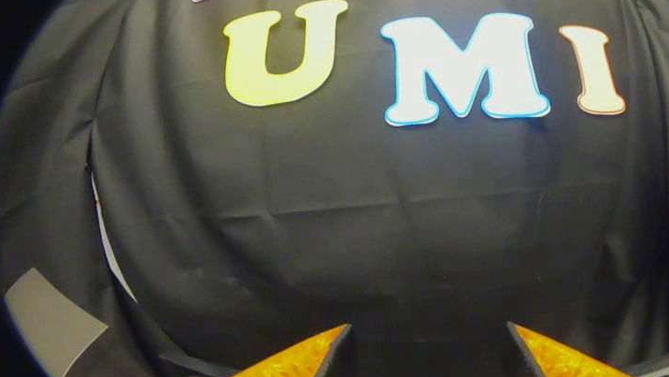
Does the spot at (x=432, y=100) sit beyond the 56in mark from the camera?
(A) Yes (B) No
B
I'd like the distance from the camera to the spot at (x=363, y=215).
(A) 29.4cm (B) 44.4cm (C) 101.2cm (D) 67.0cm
D
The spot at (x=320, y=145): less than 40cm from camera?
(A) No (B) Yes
A
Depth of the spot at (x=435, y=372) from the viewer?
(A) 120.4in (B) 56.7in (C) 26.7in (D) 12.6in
C
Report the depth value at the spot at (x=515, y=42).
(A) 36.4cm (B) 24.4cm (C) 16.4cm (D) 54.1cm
D
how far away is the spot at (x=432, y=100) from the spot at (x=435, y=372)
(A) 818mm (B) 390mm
A
